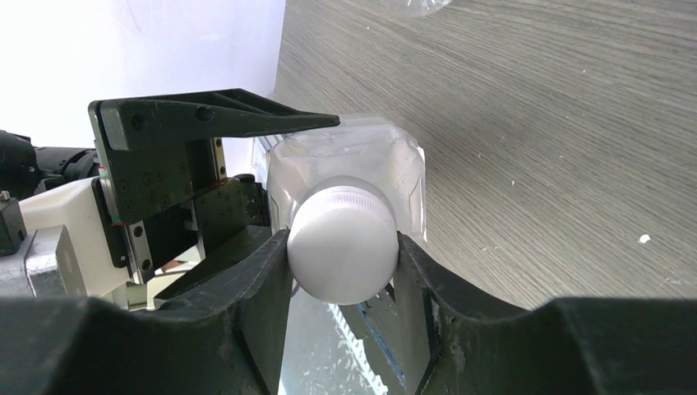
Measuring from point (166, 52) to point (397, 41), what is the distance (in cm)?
45.3

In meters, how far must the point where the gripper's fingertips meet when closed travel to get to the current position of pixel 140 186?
0.110

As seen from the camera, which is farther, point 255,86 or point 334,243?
point 255,86

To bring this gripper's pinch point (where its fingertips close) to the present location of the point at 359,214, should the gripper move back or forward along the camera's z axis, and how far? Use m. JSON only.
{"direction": "back", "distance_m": 0.023}

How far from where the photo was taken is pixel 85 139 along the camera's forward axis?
2.040 ft

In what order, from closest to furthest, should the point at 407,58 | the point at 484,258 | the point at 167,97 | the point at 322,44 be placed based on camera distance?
the point at 167,97 < the point at 484,258 < the point at 407,58 < the point at 322,44

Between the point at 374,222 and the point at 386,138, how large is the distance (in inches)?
2.27

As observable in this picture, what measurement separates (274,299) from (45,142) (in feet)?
2.330

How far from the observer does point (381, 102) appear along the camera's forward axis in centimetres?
36.9

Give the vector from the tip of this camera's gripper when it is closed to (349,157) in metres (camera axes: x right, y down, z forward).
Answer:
(0.003, -0.036, 0.014)

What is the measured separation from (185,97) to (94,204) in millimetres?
72

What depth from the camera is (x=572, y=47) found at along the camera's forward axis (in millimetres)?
203

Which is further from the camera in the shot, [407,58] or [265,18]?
[265,18]

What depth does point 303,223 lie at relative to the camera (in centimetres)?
12.8

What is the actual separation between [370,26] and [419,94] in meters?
0.114

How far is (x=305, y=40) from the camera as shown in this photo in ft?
1.705

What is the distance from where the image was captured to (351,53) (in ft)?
1.356

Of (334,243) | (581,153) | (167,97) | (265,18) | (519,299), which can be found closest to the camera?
(334,243)

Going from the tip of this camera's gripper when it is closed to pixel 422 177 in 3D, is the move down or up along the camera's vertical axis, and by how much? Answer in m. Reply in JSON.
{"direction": "up", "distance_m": 0.027}

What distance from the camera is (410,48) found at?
0.324 meters

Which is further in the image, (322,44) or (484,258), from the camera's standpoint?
(322,44)

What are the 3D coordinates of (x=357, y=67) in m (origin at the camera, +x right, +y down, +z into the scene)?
(0.007, -0.150, 0.404)

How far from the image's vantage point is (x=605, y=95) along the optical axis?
190 millimetres

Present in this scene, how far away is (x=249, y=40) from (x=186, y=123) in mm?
539

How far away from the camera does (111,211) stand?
6.81 inches

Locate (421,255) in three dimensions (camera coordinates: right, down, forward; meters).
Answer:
(0.022, 0.018, 0.113)

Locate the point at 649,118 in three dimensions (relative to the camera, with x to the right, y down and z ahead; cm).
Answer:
(14.9, -4.0, 17.5)
